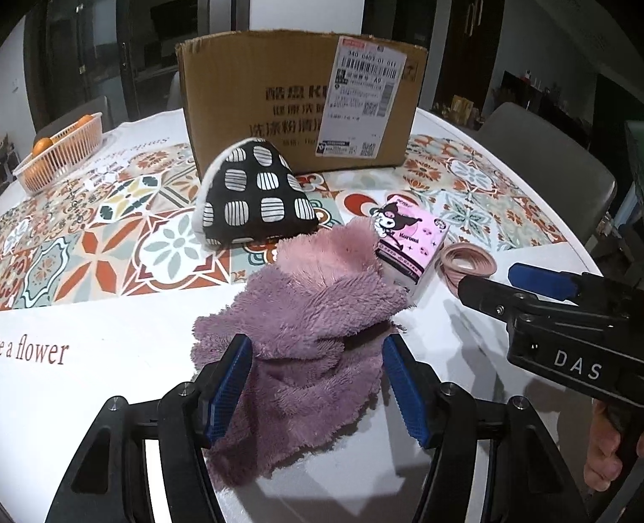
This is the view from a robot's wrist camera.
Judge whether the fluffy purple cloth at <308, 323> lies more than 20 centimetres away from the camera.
no
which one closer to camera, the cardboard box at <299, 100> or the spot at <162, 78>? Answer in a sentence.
Looking at the cardboard box at <299, 100> and the spot at <162, 78>, the camera sits closer to the cardboard box at <299, 100>.
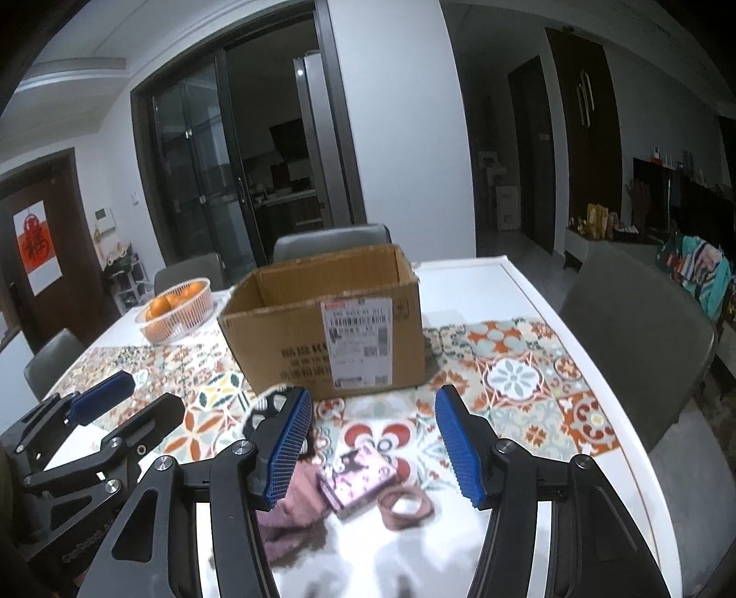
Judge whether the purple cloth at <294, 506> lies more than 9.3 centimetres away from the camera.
yes
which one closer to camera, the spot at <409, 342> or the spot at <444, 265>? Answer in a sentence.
Looking at the spot at <409, 342> and the spot at <444, 265>, the camera sits closer to the spot at <409, 342>.
